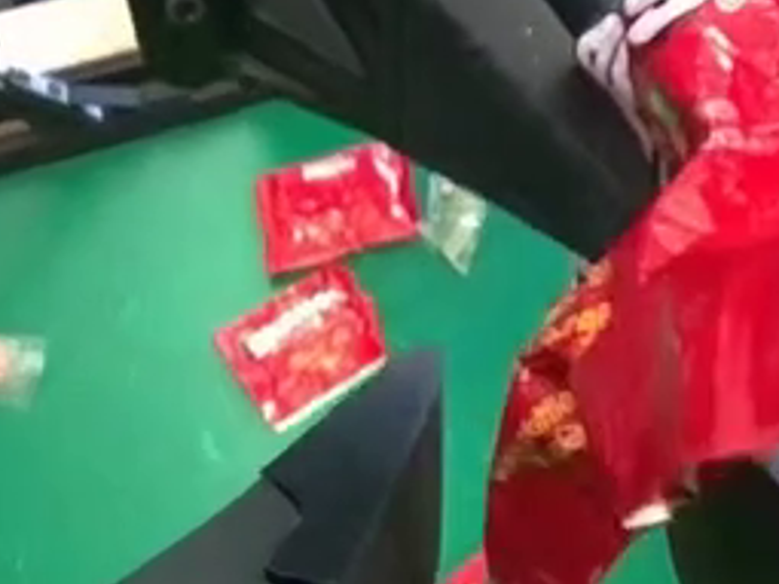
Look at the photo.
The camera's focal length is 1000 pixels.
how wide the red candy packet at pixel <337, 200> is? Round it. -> Around 9 cm.
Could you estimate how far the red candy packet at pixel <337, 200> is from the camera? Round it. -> Around 58 cm.
